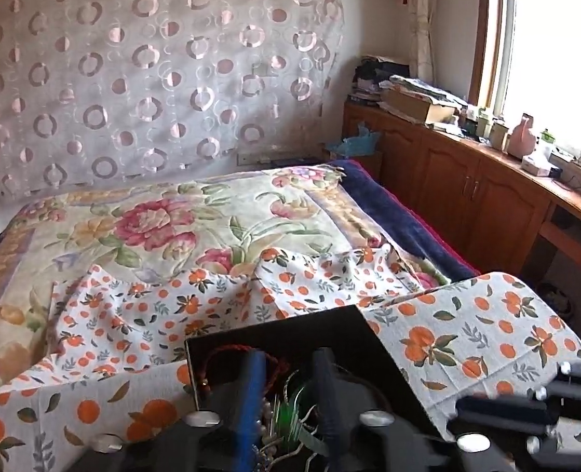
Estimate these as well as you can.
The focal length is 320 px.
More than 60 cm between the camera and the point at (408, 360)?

no

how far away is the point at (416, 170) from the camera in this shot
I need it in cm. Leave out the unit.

161.4

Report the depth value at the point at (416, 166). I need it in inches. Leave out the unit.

63.4

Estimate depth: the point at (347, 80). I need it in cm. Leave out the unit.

198.9

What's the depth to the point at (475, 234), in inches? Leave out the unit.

52.0

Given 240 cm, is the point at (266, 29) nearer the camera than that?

yes

